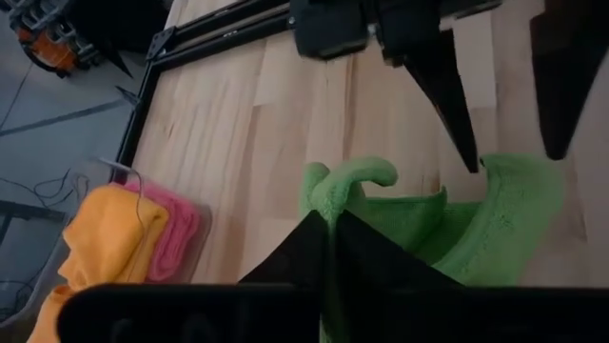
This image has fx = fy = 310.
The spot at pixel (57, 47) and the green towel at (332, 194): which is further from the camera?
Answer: The farther one is the spot at pixel (57, 47).
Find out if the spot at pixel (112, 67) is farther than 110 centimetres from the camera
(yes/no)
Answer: yes
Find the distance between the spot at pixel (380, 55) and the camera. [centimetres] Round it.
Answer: I'd estimate 34 centimetres.
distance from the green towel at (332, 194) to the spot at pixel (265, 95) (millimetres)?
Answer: 334 millimetres
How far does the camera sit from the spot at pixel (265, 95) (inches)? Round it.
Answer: About 16 inches.
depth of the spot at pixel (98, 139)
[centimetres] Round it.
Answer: Close to 231 centimetres.
